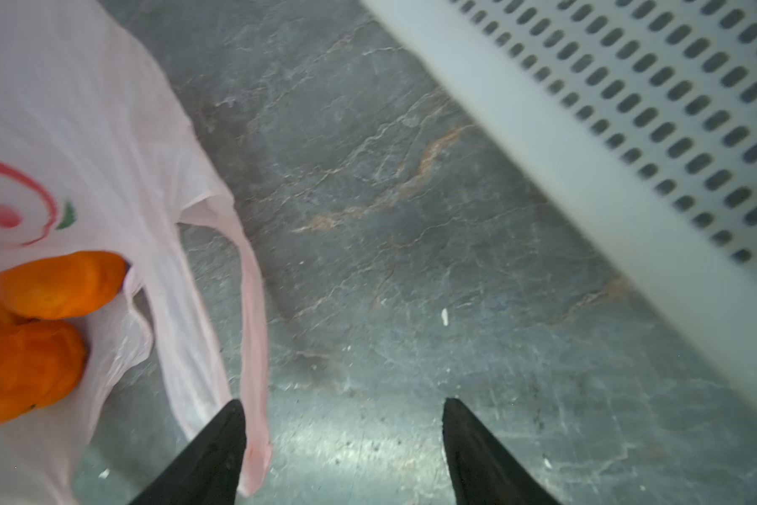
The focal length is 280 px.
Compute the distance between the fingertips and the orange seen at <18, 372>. 28.8 cm.
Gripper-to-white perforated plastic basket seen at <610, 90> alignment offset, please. Right by 13.2 cm, then up by 9.2 cm.
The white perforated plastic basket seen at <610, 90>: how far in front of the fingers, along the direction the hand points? 9.9 cm.
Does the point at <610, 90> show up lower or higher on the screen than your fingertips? Higher.
